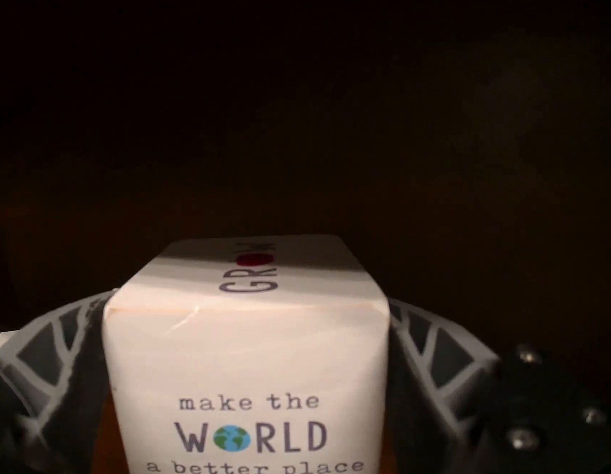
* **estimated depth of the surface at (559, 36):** 20.9 cm
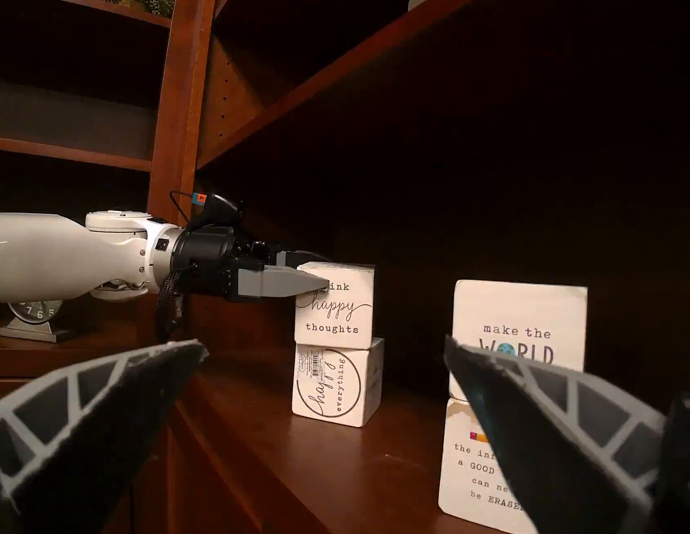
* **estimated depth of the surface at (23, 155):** 54.3 cm
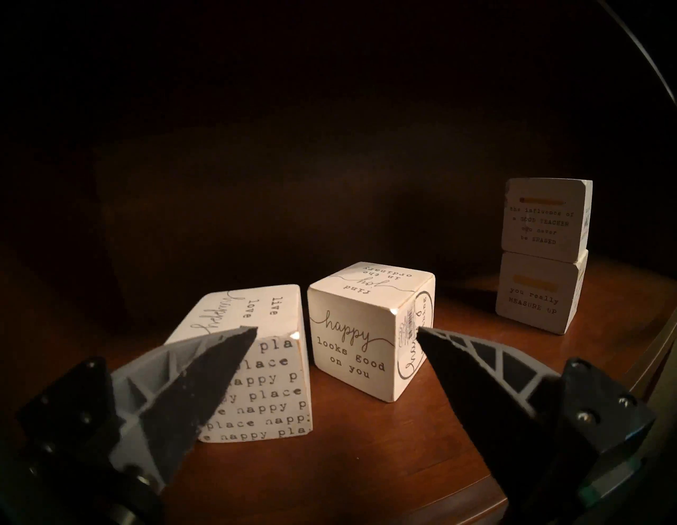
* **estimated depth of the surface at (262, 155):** 31.8 cm
